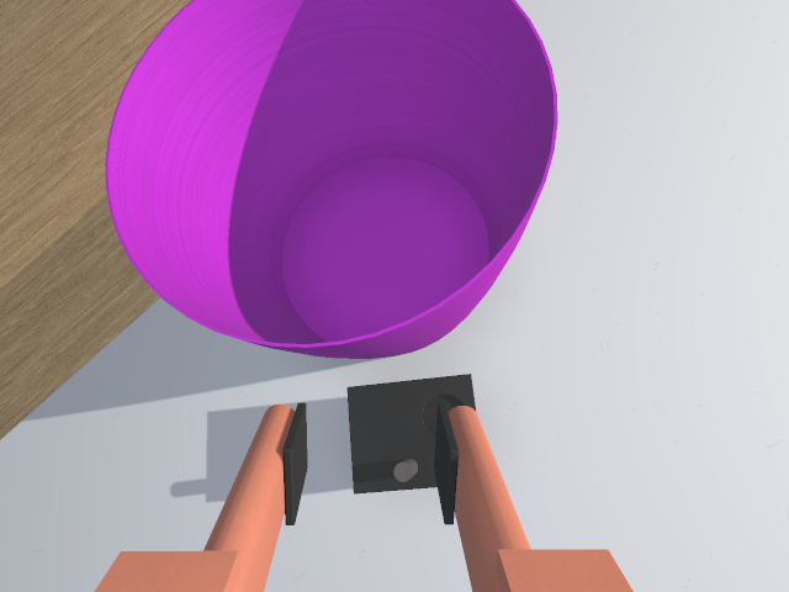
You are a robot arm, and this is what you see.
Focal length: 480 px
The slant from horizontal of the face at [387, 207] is 0°.
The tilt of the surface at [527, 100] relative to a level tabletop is 86°.
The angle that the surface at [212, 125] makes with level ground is 84°.
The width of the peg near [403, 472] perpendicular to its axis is 1.0 centimeters.
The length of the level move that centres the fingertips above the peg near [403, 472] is 2.2 centimeters.
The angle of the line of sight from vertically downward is 17°.
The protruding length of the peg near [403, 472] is 3.1 centimeters.
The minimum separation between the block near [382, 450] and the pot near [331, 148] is 1.6 centimeters.
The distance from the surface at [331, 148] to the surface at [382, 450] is 24.3 centimeters.
